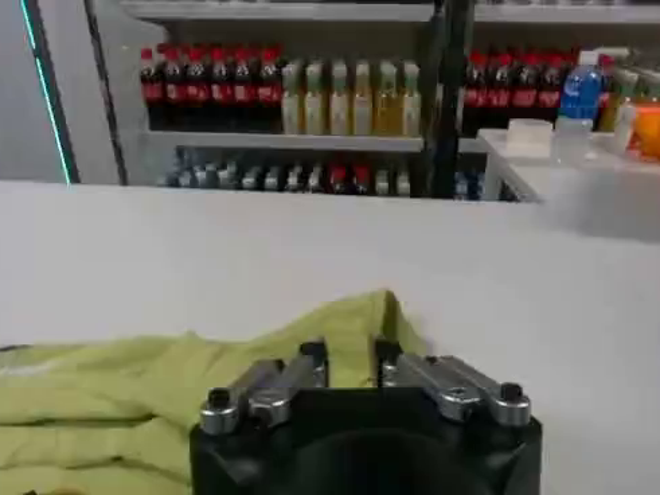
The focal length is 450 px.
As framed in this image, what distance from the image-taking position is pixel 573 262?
19.27 inches

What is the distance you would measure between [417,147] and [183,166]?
0.87 metres

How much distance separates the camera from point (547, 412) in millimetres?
293

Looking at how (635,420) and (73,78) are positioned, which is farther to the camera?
(73,78)

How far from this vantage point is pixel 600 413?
0.29 metres

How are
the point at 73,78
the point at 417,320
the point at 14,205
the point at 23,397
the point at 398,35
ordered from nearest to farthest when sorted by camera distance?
the point at 23,397 → the point at 417,320 → the point at 14,205 → the point at 398,35 → the point at 73,78

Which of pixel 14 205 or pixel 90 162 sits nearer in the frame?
pixel 14 205

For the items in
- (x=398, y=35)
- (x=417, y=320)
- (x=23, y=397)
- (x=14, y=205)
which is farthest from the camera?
(x=398, y=35)

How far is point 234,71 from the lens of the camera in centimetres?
132.7

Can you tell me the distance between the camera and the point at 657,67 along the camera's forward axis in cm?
129.8

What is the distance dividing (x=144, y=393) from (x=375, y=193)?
119.8cm

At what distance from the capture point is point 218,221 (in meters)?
0.60

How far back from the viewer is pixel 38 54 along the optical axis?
1.91 metres

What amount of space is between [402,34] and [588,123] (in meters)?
0.89

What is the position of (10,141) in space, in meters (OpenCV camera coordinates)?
(-1.489, -0.490, 2.094)

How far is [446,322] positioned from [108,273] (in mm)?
346

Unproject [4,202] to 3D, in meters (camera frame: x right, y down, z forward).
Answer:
(-0.481, -0.066, 0.664)

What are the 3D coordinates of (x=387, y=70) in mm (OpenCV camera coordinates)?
(168, -511, 1294)

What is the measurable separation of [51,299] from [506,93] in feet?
4.12

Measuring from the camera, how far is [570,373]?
327mm

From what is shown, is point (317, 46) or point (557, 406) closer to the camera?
point (557, 406)

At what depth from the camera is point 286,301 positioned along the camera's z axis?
418 millimetres

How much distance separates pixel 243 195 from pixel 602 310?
495mm
